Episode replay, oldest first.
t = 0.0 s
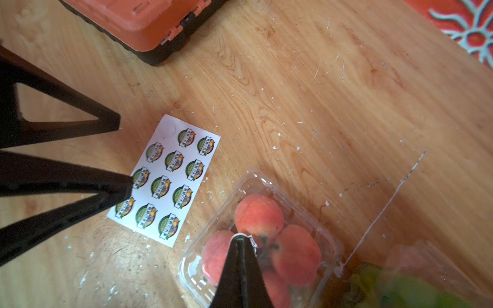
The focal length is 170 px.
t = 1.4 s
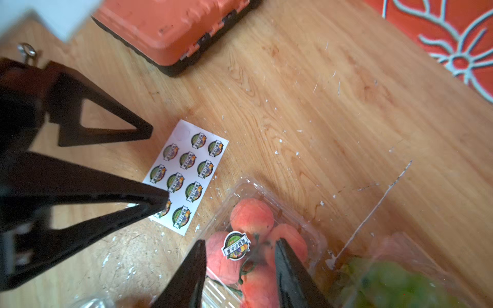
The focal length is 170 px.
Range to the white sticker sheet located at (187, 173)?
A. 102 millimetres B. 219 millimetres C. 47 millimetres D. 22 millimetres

B

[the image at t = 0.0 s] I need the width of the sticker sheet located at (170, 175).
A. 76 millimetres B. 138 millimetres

A

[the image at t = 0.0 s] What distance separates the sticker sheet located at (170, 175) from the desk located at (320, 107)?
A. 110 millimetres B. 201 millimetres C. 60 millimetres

B

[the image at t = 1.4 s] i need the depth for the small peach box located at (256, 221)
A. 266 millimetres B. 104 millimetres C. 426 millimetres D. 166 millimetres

D

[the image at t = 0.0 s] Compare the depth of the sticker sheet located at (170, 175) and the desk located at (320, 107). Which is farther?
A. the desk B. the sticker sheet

A

